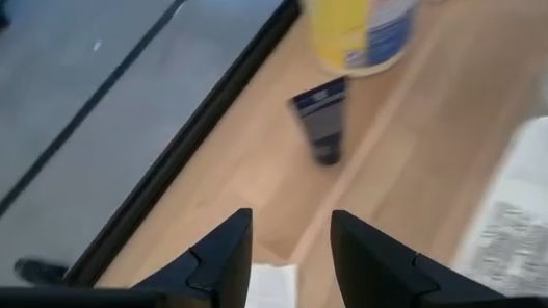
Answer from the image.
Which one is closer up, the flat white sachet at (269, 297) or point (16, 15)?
The flat white sachet at (269, 297).

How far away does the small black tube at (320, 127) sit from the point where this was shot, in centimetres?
27.4 cm.

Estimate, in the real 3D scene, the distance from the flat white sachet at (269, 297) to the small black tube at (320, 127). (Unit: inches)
5.8 in.

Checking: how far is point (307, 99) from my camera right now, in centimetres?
24.6 cm.

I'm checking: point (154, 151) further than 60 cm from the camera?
Yes.

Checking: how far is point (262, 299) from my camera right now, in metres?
0.278 m.

